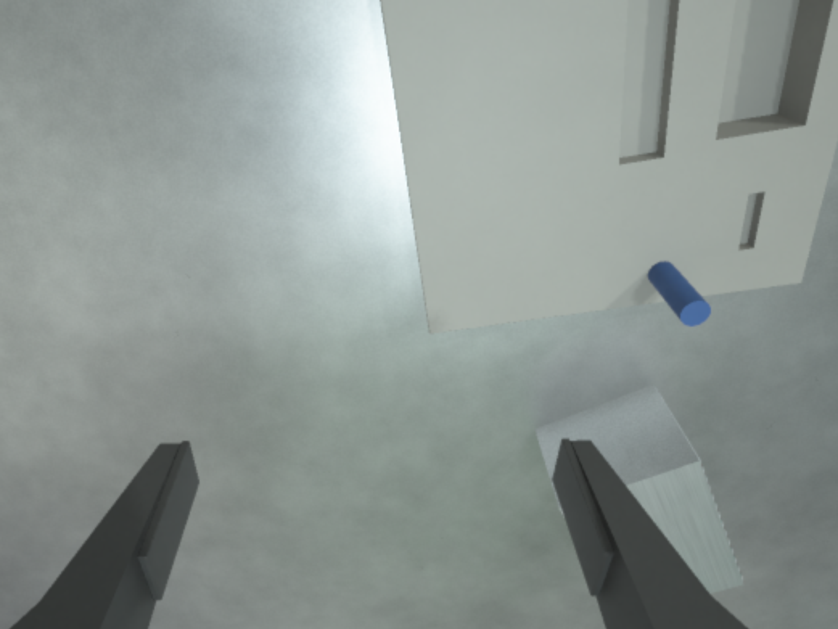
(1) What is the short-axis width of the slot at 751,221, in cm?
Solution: 0.5
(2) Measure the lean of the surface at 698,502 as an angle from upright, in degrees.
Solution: 90
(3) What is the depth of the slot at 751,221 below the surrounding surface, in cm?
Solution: 0.5
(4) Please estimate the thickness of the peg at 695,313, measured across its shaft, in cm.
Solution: 1.0
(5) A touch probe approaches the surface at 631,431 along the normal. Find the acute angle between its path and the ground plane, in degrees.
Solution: 0
